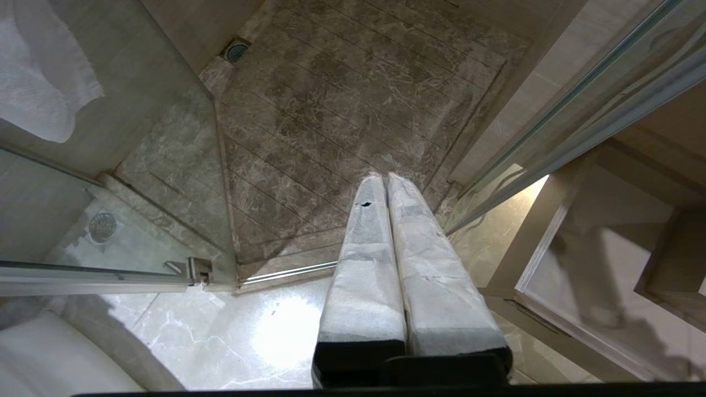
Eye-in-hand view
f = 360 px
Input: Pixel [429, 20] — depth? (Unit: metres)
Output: Around 1.100 metres.
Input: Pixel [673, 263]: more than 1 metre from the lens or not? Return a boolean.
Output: False
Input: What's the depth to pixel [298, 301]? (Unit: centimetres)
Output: The camera is 91.8 centimetres from pixel [298, 301].
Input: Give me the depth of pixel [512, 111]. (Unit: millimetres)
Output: 602 millimetres from the camera.
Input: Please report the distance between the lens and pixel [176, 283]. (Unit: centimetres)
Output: Depth: 58.9 centimetres.
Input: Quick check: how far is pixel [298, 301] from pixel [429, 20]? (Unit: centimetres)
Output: 91.5 centimetres or so.
